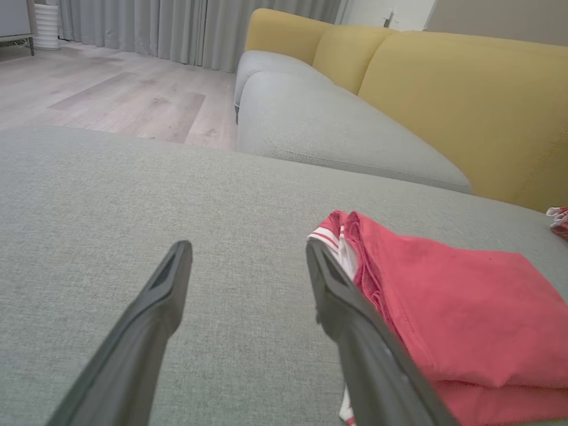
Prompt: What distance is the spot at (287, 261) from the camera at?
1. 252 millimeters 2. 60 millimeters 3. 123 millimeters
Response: 1. 252 millimeters

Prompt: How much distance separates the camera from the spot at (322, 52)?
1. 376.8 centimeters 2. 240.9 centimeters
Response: 2. 240.9 centimeters

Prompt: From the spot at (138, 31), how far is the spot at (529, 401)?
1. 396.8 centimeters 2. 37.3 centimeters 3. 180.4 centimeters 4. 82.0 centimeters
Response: 1. 396.8 centimeters

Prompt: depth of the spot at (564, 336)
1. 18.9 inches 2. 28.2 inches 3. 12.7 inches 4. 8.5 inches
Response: 4. 8.5 inches

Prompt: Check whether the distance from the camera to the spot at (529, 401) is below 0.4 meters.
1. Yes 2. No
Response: 1. Yes

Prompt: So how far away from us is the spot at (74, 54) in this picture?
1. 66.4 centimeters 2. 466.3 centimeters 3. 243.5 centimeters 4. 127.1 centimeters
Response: 3. 243.5 centimeters

